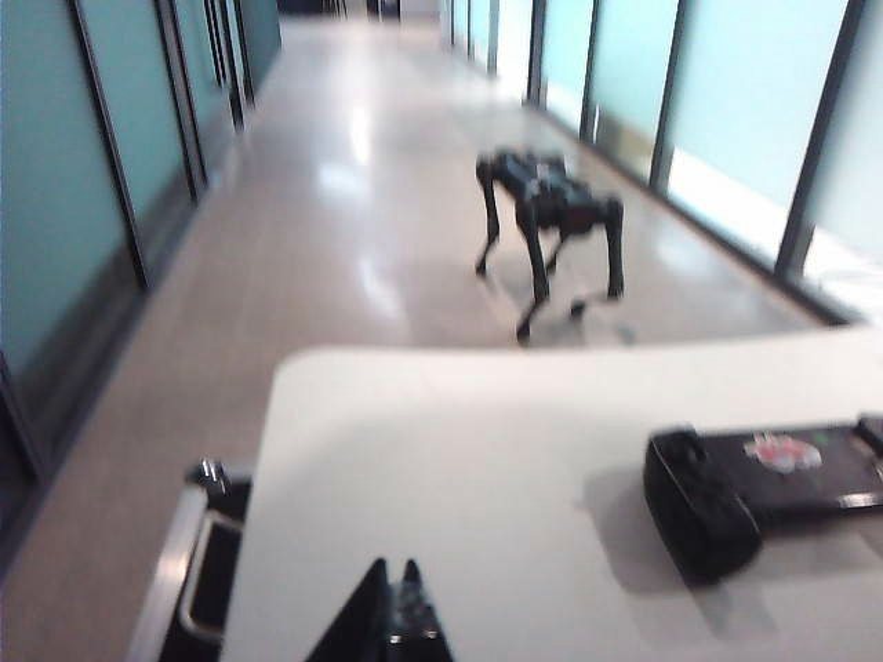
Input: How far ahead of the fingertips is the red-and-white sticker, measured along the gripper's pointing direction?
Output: around 287mm
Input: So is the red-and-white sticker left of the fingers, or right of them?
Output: right
